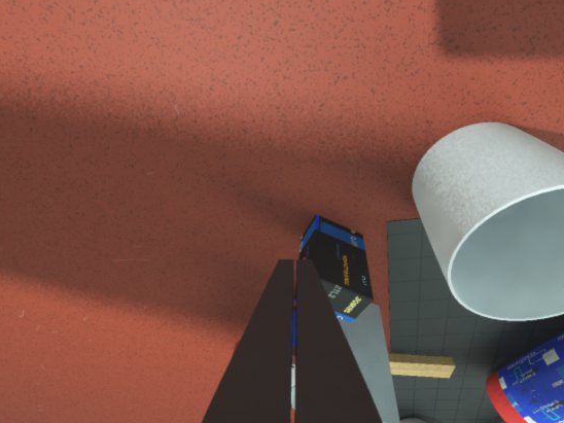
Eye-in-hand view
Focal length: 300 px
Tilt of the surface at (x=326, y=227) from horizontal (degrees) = 90
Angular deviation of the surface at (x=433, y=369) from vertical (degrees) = 89
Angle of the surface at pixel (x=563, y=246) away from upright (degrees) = 1
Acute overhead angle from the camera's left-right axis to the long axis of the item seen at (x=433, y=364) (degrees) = 2
